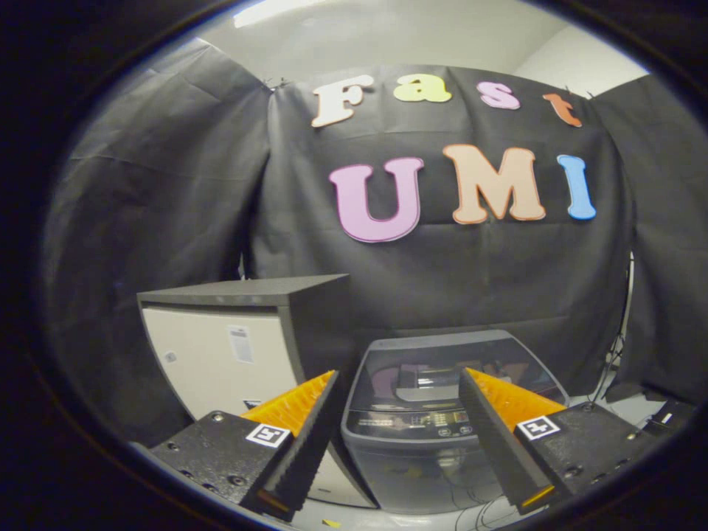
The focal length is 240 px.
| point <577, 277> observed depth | 49.0 cm |
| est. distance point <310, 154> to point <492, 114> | 59.5 cm |
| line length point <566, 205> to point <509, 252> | 27.9 cm |
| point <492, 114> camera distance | 53.3 cm |
